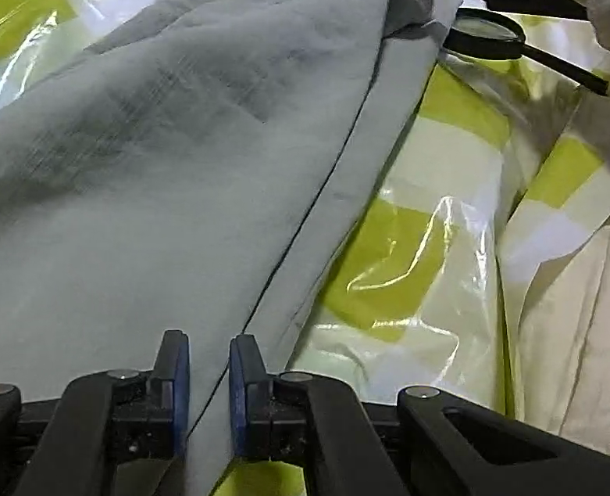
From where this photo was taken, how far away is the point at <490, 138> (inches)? 10.3 in
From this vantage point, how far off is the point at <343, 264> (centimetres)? 21.4 cm
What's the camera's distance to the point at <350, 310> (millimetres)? 207 mm
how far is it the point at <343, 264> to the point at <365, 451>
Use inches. 5.4 in
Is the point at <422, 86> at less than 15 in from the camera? yes
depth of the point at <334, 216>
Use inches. 8.5 in
